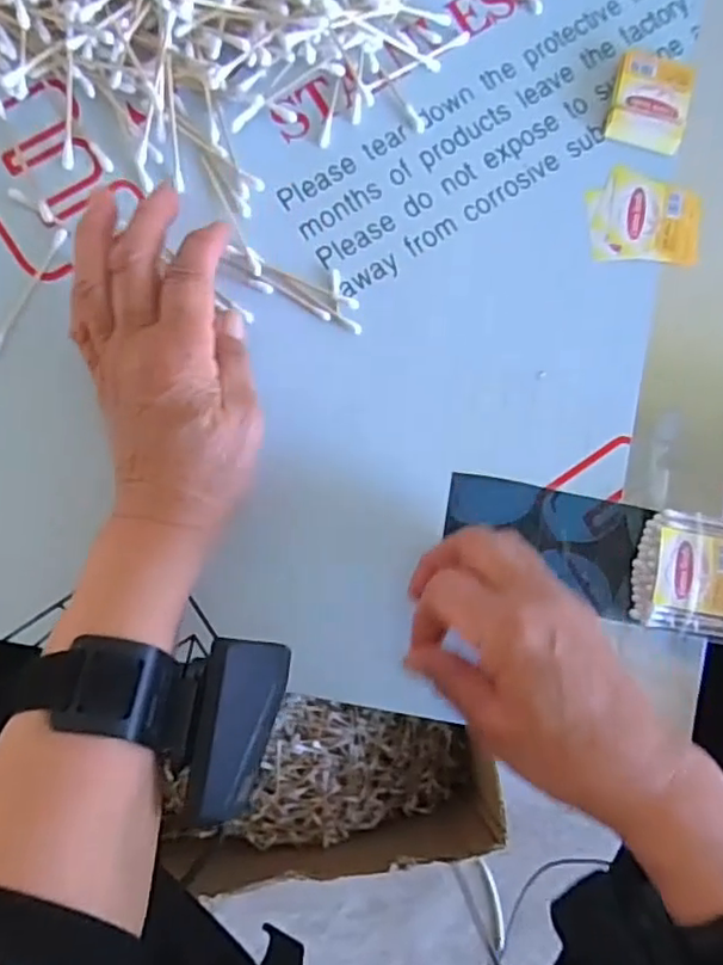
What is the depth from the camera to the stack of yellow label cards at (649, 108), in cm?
39.6
